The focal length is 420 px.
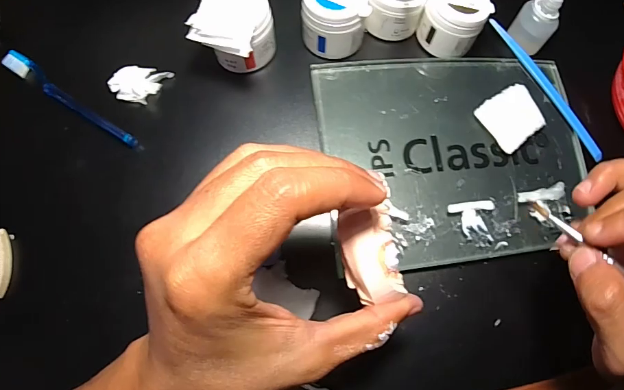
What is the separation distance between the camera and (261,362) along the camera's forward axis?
157mm

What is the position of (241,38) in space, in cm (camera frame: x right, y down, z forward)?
(-4.4, -9.8, 24.7)

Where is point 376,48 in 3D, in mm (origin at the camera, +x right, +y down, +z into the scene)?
(49, -116, 314)

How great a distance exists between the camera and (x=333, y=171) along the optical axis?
0.477ft

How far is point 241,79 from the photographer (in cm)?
30.2

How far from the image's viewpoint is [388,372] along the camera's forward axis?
0.842 feet

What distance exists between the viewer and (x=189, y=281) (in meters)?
0.130

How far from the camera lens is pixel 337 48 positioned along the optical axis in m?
0.284

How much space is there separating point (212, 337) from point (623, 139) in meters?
0.354

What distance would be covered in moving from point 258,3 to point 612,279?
251mm

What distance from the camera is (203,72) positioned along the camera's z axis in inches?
12.04

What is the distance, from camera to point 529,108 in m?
0.275

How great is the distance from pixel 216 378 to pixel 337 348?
53mm

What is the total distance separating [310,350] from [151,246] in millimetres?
76

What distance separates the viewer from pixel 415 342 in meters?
0.259

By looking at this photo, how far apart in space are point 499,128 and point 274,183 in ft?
0.680

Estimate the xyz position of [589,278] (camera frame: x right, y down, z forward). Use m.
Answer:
(0.121, 0.034, 0.152)
